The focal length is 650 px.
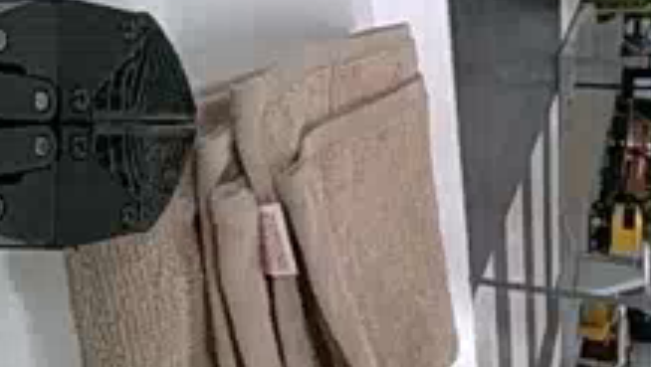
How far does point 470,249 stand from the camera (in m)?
3.754

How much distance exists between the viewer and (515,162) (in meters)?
4.717

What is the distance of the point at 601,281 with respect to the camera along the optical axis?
7.280 m

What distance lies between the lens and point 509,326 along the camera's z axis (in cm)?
484.5

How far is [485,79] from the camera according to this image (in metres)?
3.845

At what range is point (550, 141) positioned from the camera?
20.013 ft

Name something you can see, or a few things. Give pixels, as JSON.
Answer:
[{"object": "towel", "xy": [380, 216]}]

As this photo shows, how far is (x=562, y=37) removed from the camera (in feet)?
21.175
